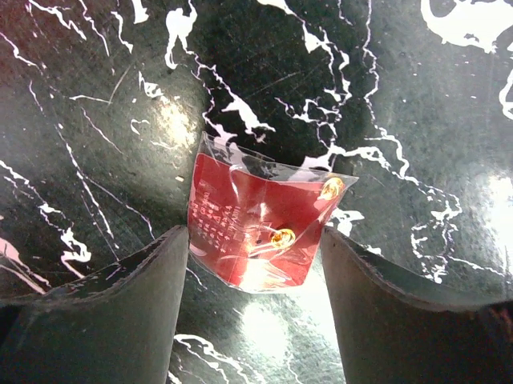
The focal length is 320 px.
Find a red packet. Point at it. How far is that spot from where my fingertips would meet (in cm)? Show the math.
Where the fingertips would meet: at (255, 236), depth ≈ 14.9 cm
Red packet: at (240, 213), depth ≈ 12.1 cm
Forward = object depth - fingertip depth = 12.1 - 14.9 = -2.8 cm
Right of the fingertips ≈ -0.5 cm
Down from the fingertips ≈ -1.3 cm
Distance = √(forward² + right² + down²) = √((-2.8)² + (-0.5)² + (-1.3)²) = 3.1 cm
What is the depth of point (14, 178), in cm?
14.9
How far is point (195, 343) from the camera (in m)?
0.215
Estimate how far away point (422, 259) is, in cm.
16.5
